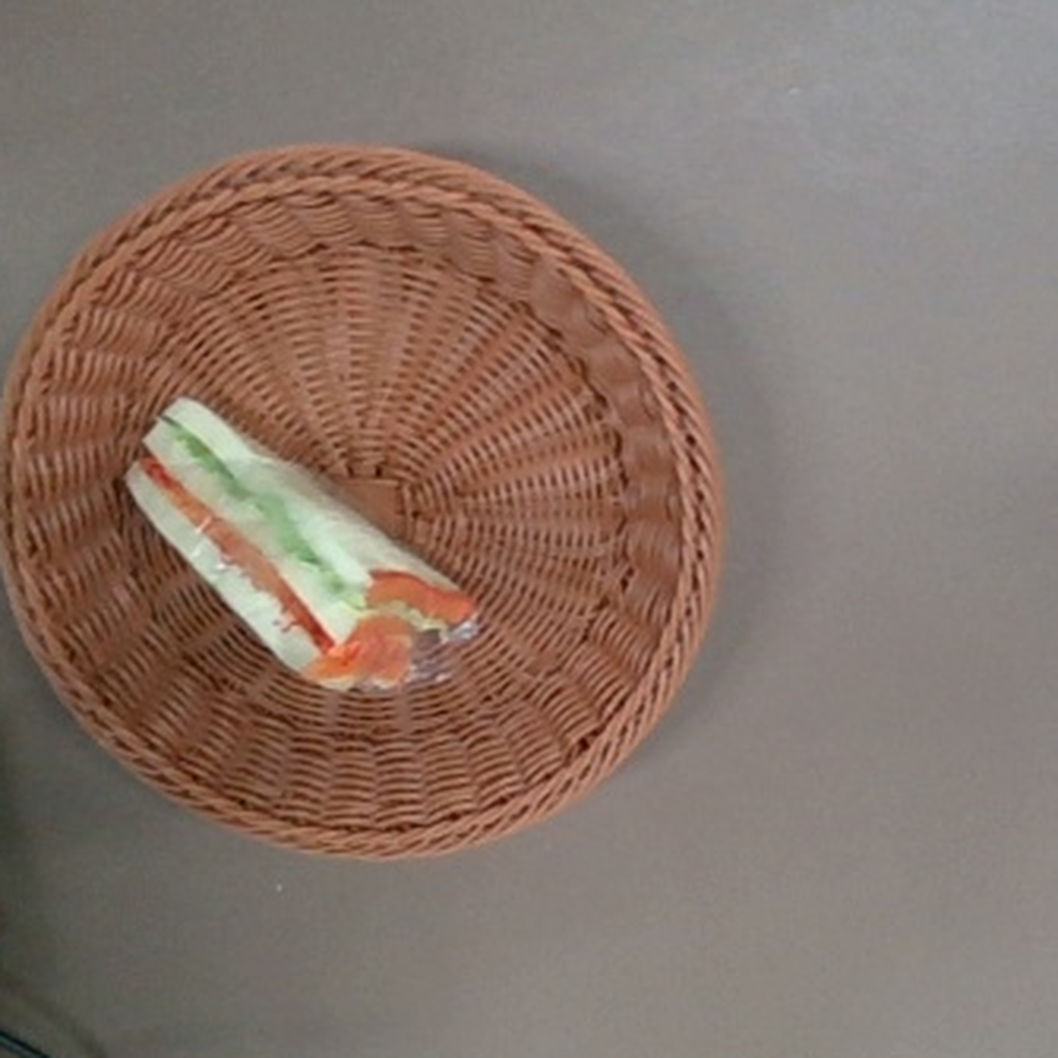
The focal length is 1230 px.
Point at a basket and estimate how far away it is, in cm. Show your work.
Location: (390, 314)
Edge pixels: (356, 150), (356, 854)
Span in pixels = 854 - 150 = 704 px
Actual span ~ 28.7 cm
Depth = focal length * actual span / span in pixels = 1230 * 28.7 / 704 = 50.1 cm
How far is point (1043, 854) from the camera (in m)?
0.598
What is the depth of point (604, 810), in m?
0.588
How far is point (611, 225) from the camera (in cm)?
50.8
